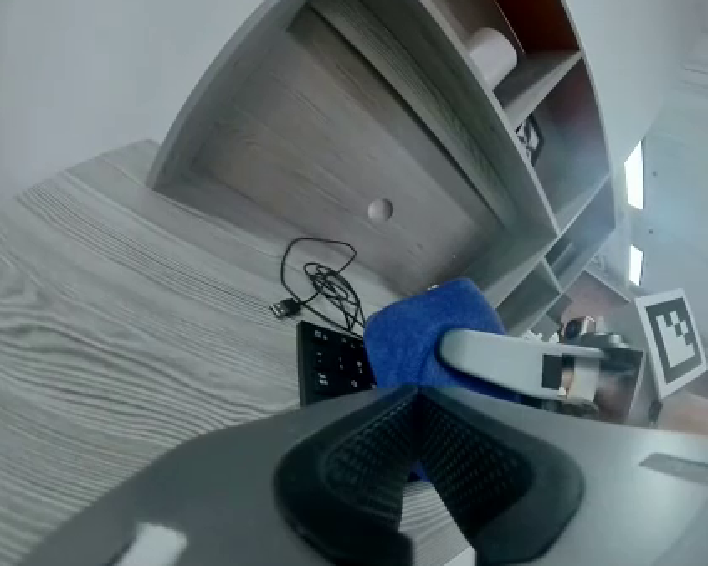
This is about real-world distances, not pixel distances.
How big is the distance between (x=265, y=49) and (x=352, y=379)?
0.398m

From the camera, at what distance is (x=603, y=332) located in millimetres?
130

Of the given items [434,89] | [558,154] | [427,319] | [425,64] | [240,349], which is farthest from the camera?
[558,154]

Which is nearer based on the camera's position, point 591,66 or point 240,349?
point 240,349

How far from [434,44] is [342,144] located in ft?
0.667

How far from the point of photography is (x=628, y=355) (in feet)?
0.304

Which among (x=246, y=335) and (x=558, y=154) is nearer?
(x=246, y=335)

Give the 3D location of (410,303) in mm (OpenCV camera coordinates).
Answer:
(39, 15, 172)

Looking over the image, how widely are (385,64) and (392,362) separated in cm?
39.9

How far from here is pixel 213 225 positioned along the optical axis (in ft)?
0.912

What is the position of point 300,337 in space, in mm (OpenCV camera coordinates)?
(-41, 41, 195)

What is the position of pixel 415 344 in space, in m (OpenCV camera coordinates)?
(0.038, 0.039, 0.153)

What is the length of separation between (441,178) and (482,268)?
26.5 centimetres

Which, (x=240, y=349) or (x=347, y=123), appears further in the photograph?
(x=347, y=123)

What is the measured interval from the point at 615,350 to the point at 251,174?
1.549 ft

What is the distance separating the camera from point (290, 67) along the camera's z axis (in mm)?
294

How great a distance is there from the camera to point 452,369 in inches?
5.84

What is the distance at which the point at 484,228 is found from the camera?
1.802 ft

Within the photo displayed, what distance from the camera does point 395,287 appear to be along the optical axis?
552 millimetres

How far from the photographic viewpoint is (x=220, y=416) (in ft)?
0.445

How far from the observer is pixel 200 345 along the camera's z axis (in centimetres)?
16.4

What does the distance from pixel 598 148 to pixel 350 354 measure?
64.1 centimetres

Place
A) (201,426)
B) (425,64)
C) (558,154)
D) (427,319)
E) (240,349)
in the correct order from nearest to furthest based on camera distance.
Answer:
(201,426) → (427,319) → (240,349) → (425,64) → (558,154)
